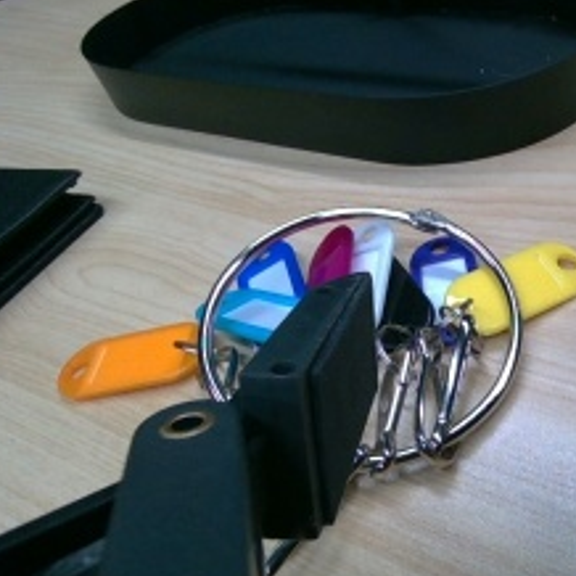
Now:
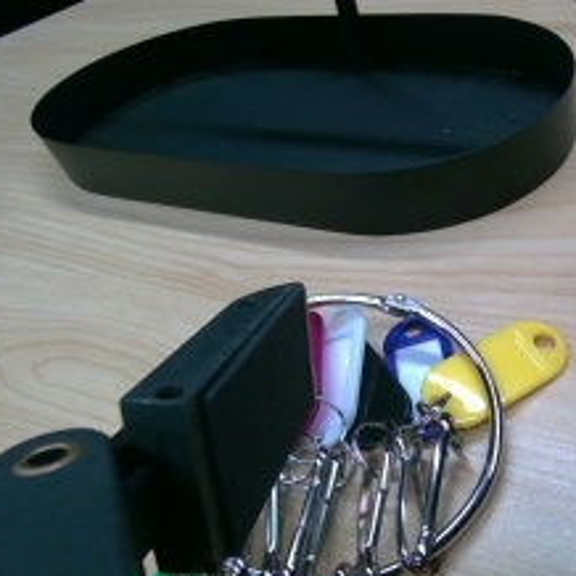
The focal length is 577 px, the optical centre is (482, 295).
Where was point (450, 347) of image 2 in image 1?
[475, 262]
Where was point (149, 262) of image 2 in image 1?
[188, 183]
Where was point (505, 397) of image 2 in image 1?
[526, 311]
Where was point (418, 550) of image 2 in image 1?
[434, 437]
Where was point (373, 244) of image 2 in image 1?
[404, 173]
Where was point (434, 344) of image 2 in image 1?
[459, 262]
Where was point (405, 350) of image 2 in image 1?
[431, 266]
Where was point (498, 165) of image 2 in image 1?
[531, 97]
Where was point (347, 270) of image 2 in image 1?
[378, 196]
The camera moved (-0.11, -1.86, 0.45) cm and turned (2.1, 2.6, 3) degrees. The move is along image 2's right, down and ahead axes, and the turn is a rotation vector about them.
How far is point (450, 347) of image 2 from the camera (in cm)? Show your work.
Match in image 1: (475, 262)
Lens distortion: small
With the camera's turn undone = (475, 262) rotated by (-2.1, -2.6, -3) degrees = (448, 284)
Disparity in y = 284 - 347 = -63 px
Pixels from centre = 284 - 295 = -11 px
Depth = (focal length * move down - pixels from centre * move ahead) / disparity = (577 * (-1.86) - (-11) * 0.45) / (-63) = (-1073.22 - (-4.95)) / (-63) = -1068.27 / (-63) = 17.0 cm
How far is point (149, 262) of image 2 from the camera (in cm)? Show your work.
Match in image 1: (188, 183)
Lens distortion: small
With the camera's turn undone = (188, 183) rotated by (-2.1, -2.6, -3) degrees = (151, 219)
Disparity in y = 219 - 262 = -43 px
Pixels from centre = 219 - 295 = -76 px
Depth = (focal length * move down - pixels from centre * move ahead) / disparity = (577 * (-1.86) - (-76) * 0.45) / (-43) = (-1073.22 - (-34.2)) / (-43) = -1039.02 / (-43) = 24.2 cm
